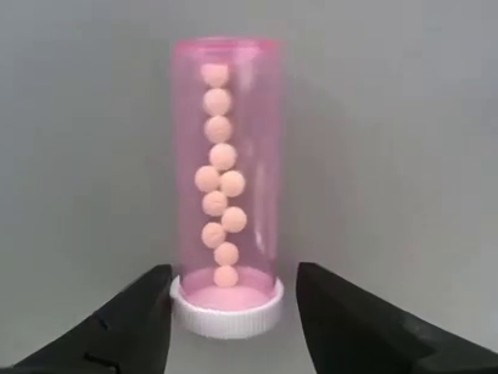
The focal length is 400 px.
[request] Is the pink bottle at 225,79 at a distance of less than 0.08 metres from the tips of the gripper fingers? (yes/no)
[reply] Yes
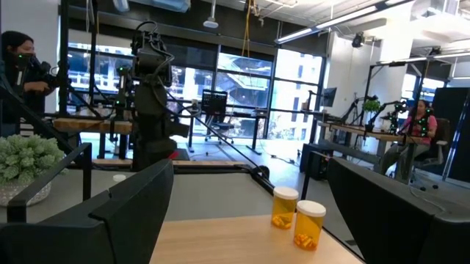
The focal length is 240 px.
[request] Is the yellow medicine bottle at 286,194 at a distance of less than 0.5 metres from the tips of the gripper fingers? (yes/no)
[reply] Yes
